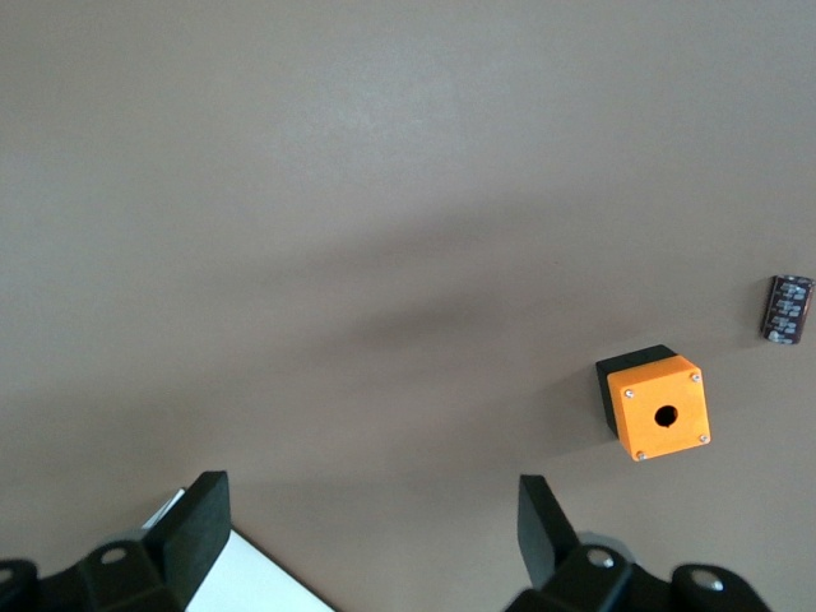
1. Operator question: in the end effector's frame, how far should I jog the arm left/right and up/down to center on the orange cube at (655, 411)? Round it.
0.23m right, 0.07m down.
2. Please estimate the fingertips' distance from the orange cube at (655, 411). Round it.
Approximately 0.36m.
